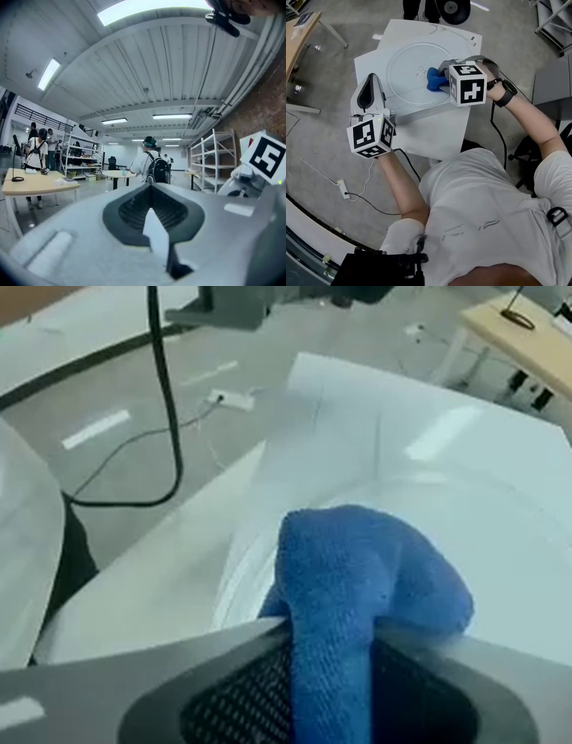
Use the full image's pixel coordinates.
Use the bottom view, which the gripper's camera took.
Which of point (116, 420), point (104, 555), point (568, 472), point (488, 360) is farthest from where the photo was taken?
point (488, 360)

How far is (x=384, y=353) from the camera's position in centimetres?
195.4

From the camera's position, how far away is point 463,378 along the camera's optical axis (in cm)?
186.7

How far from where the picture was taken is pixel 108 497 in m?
1.305

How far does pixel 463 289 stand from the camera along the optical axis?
2594 millimetres

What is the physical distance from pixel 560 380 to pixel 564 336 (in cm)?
56.9

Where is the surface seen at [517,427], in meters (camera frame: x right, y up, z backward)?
(0.226, 0.081, -0.244)

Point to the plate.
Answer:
(554, 549)

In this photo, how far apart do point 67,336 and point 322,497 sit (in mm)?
1975

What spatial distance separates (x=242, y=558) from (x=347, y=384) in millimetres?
172

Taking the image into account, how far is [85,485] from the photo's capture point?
4.331 feet

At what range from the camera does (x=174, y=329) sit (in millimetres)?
1803

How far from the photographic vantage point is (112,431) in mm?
1444

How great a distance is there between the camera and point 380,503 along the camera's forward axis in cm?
19.1

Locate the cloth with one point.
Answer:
[351, 596]

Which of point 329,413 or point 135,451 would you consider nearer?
point 329,413

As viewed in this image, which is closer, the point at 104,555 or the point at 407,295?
the point at 104,555

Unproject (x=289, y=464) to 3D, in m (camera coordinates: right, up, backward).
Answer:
(0.002, 0.033, -0.200)

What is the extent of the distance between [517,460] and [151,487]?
4.506ft
